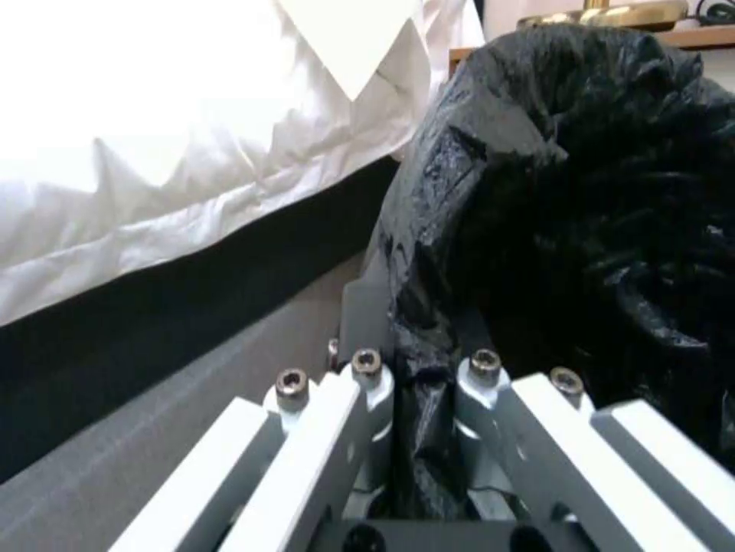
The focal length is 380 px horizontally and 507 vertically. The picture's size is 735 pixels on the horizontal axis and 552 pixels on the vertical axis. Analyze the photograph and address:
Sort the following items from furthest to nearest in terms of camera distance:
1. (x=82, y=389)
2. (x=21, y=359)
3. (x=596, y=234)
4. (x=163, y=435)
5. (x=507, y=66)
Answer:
(x=163, y=435), (x=82, y=389), (x=21, y=359), (x=596, y=234), (x=507, y=66)

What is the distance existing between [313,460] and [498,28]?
98.6 centimetres

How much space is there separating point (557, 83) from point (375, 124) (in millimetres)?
423

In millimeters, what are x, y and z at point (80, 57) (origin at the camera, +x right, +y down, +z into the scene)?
(-227, -130, 296)

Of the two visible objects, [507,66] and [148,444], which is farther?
[148,444]

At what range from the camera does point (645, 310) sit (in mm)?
169

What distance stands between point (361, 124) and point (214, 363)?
1.032ft

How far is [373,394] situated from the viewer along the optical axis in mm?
96

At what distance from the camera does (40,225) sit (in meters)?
0.289

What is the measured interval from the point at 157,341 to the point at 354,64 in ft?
1.069

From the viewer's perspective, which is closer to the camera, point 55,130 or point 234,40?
point 55,130

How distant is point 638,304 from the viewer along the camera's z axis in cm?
16.9

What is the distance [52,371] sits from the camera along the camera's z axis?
351 mm

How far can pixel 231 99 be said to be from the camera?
391 millimetres

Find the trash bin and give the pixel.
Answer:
[583, 200]

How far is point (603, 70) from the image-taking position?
0.458ft

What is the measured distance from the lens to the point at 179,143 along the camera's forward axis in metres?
0.357

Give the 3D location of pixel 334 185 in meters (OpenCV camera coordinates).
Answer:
(-0.048, -0.107, 0.589)
